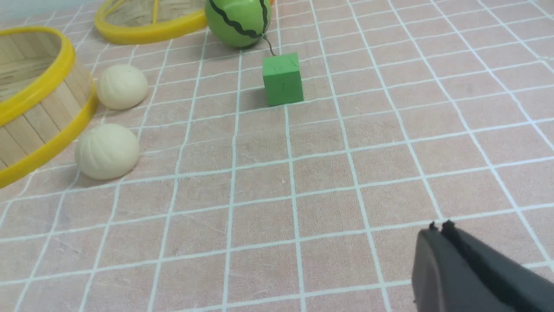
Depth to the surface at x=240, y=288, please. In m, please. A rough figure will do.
about 0.25 m

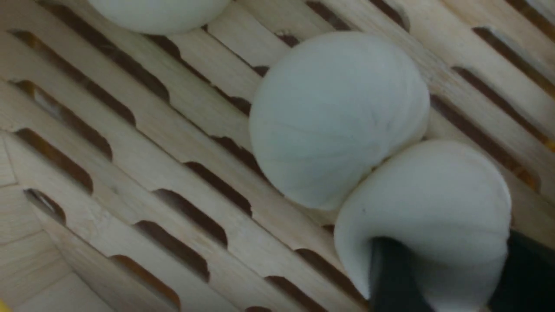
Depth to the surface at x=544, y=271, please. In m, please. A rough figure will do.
about 0.09 m

